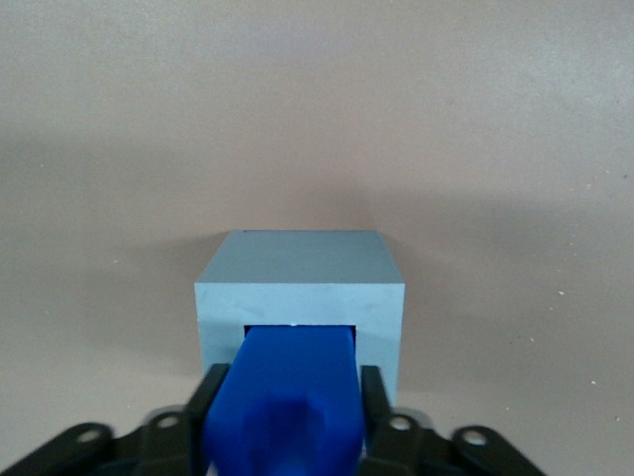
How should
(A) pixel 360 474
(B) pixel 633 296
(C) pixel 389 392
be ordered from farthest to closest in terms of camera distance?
(B) pixel 633 296 > (C) pixel 389 392 > (A) pixel 360 474

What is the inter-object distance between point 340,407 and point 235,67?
0.590 feet

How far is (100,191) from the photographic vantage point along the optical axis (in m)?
0.238

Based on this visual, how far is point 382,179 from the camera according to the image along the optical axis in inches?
9.36

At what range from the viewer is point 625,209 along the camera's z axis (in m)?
0.246

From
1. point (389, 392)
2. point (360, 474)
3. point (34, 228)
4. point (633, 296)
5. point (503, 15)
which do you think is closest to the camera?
point (360, 474)

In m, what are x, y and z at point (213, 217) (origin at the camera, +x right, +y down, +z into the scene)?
(-0.061, -0.012, 0.244)

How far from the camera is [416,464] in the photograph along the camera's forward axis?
0.088m

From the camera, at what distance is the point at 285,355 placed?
14.8cm

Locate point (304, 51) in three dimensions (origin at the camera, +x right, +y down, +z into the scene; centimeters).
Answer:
(-0.7, -10.0, 21.6)

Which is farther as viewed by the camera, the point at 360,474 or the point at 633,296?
the point at 633,296

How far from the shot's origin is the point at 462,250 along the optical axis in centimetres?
25.2

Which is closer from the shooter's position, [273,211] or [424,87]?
[424,87]

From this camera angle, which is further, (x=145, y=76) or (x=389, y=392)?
(x=145, y=76)

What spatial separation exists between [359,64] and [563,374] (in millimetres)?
252

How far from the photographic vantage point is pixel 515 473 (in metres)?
0.084

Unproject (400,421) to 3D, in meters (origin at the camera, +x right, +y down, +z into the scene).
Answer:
(0.021, 0.047, 0.104)

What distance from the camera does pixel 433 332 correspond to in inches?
10.62

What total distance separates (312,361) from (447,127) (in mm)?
156

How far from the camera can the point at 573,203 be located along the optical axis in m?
0.244

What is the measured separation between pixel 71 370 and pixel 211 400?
0.670ft

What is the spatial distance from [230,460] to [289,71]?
187 mm

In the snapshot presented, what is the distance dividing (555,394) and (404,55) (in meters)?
0.255
